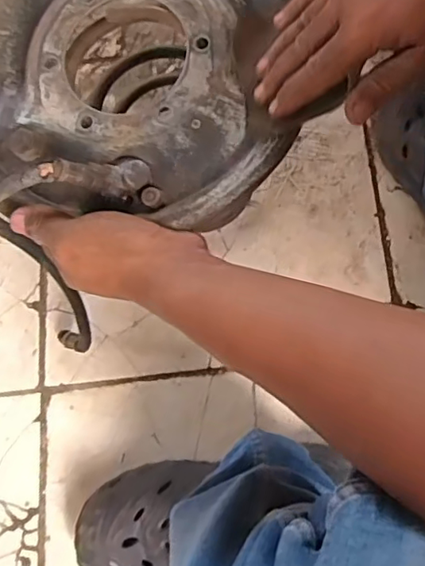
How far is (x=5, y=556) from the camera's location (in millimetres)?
668

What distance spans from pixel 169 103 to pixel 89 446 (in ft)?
1.375

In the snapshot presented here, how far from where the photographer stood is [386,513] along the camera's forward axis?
0.849 feet

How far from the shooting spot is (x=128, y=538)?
600 millimetres

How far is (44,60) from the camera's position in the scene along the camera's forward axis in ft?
1.332

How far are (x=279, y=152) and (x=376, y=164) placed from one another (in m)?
0.361

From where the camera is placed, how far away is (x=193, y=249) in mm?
355

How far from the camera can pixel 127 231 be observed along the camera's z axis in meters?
0.342

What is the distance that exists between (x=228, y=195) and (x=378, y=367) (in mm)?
151

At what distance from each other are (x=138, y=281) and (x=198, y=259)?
0.037m

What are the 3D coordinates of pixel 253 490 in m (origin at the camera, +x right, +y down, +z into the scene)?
(0.033, 0.143, 0.437)

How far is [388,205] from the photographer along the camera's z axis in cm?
67.0

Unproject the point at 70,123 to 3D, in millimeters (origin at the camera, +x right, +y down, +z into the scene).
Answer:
(-100, -116, 399)

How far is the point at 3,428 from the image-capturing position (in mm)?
682

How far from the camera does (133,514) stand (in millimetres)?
607

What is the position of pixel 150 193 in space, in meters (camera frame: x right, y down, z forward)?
(-0.040, -0.062, 0.373)

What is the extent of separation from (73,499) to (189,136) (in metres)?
0.448
